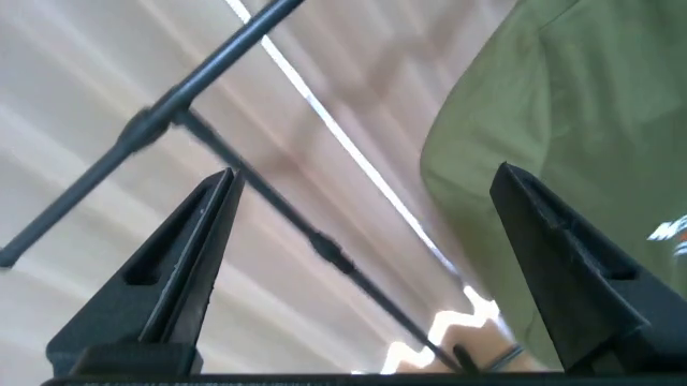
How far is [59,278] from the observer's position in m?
0.737

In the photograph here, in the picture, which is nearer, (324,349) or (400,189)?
(400,189)

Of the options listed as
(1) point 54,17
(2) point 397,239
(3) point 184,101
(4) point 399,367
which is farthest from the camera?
(4) point 399,367

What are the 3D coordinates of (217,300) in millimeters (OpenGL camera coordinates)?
(-308, -286, -902)

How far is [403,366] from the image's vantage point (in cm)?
119.2

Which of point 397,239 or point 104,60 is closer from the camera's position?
point 104,60

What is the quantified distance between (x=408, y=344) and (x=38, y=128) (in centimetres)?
112.7

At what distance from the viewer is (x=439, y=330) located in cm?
116.9

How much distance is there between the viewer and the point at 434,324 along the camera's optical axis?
117.5cm

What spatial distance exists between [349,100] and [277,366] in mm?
817

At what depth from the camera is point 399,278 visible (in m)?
1.045

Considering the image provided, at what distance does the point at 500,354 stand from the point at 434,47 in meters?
0.886

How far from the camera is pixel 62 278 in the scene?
73.8 cm

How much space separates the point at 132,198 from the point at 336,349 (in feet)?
2.444

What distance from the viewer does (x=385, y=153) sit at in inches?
30.69

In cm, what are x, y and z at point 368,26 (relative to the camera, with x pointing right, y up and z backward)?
(5.8, 30.0, -65.0)

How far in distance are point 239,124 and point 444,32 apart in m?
0.445

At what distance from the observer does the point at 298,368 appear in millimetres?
1095

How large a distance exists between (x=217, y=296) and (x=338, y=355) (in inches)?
17.91

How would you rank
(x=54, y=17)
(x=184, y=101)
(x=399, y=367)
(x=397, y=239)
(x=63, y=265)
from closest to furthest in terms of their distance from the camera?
(x=184, y=101)
(x=54, y=17)
(x=63, y=265)
(x=397, y=239)
(x=399, y=367)

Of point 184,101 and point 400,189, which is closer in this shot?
point 184,101

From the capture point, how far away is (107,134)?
620 mm

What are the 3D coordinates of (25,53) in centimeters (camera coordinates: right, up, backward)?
(-47.6, 20.7, -54.1)
